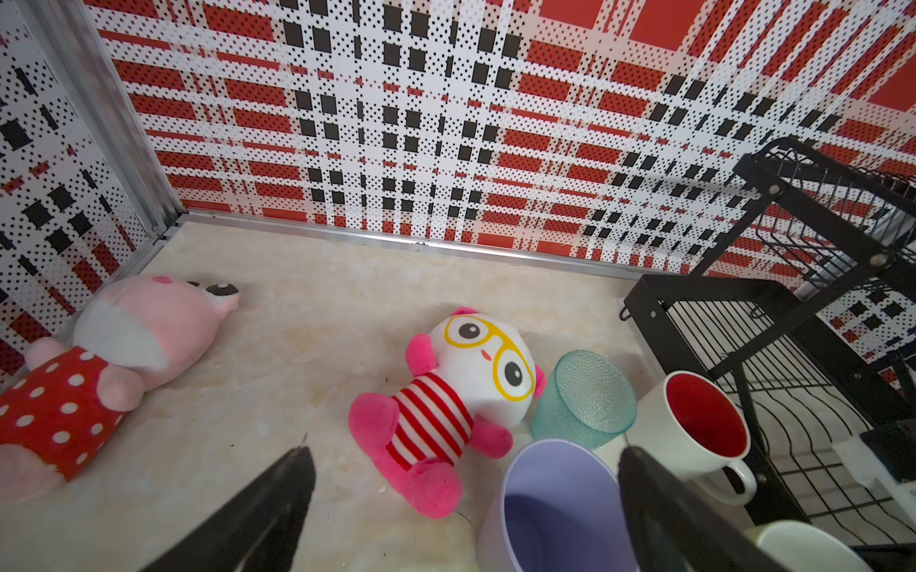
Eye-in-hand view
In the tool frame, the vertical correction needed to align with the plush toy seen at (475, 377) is 12 centimeters down.
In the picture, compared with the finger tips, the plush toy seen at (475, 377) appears higher.
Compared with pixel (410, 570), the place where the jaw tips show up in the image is higher.
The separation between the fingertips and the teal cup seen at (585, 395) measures 22 centimeters.
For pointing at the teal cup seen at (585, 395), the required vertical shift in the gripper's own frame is down.
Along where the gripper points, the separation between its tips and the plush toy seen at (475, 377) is 17 centimeters.
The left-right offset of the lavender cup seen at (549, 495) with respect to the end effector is 7 centimeters right.
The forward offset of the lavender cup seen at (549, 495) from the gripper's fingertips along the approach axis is 10 centimeters.
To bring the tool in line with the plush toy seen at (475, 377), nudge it right.
